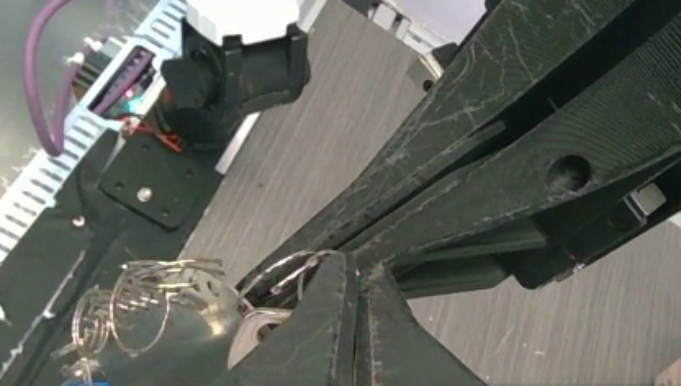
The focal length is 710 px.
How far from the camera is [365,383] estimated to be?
0.084 m

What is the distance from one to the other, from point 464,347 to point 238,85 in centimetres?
31.1

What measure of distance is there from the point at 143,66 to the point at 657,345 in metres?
0.577

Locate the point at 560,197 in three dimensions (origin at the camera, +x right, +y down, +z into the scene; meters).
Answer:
(0.047, 0.001, 0.148)

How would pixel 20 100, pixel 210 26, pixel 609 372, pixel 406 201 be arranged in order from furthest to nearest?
1. pixel 609 372
2. pixel 20 100
3. pixel 210 26
4. pixel 406 201

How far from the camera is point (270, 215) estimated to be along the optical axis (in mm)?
601

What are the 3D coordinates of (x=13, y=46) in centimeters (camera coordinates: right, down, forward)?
(-25.6, -11.5, 56.7)

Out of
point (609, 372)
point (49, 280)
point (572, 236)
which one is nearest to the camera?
point (572, 236)

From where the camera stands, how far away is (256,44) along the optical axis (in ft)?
1.561

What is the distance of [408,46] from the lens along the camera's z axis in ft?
2.461

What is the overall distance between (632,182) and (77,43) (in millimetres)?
531

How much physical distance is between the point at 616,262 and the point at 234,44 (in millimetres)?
493

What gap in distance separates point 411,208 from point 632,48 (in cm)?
5.7

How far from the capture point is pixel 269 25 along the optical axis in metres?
0.473

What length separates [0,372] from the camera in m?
0.470

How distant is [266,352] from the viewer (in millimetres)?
96

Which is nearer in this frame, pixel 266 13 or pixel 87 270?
pixel 266 13

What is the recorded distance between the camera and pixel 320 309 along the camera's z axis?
114mm

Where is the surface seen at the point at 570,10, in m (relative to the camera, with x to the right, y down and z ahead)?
(0.047, -0.037, 0.142)

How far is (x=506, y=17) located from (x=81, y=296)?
1.437ft

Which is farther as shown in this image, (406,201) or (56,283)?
(56,283)

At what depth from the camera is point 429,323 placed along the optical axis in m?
0.622

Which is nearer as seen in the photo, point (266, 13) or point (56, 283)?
point (266, 13)
